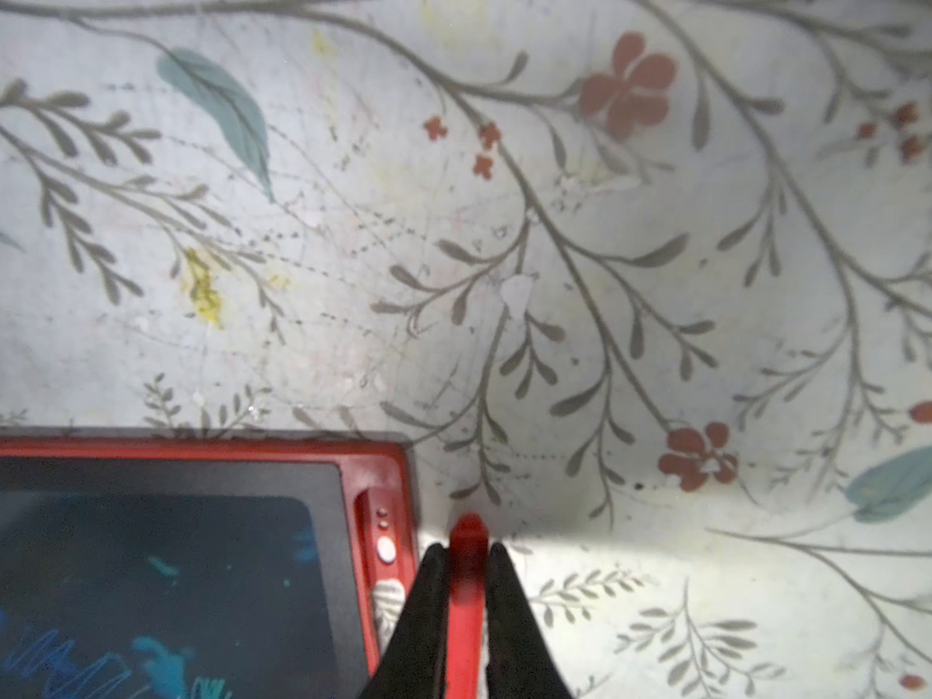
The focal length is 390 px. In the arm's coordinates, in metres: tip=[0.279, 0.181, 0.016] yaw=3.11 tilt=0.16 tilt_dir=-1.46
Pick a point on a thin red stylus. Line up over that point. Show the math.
Thin red stylus: pixel (470, 532)
Where the gripper would land: (473, 558)
Offset right in the picture ≈ 0.000 m
Offset up in the picture ≈ 0.005 m
Picture right, in the arm's axes = (cos(yaw), sin(yaw)) = (cos(3.11), sin(3.11)) = (-1.000, 0.032)
Picture up, in the arm's axes = (-sin(yaw), cos(yaw)) = (-0.032, -1.000)
Move = offset right · picture right + offset up · picture up = 0.000 · (-1.000, 0.032) + 0.005 · (-0.032, -1.000) = (0.000, -0.005) m
Goal = tip + move = (0.279, 0.181) + (0.000, -0.005) = (0.279, 0.176) m
Length of the move = √(0.000² + (-0.005)²) = 0.005 m
Lined up before the move (within 0.02 m)? 0.005 < 0.02, so yes
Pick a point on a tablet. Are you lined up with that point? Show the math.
Tablet: pixel (136, 569)
Where the gripper would land: (473, 558)
Offset right in the picture ≈ -0.090 m
Offset up in the picture ≈ -0.008 m
Picture right, in the arm's axes = (cos(yaw), sin(yaw)) = (cos(3.11), sin(3.11)) = (-1.000, 0.032)
Picture up, in the arm's axes = (-sin(yaw), cos(yaw)) = (-0.032, -1.000)
Move = offset right · picture right + offset up · picture up = -0.090 · (-1.000, 0.032) + (-0.008) · (-0.032, -1.000) = (0.090, 0.005) m
Goal = tip + move = (0.279, 0.181) + (0.090, 0.005) = (0.369, 0.186) m
Length of the move = √(0.090² + 0.005²) = 0.090 m
Lined up (within 0.02 m)? 0.090 ≥ 0.02, so no
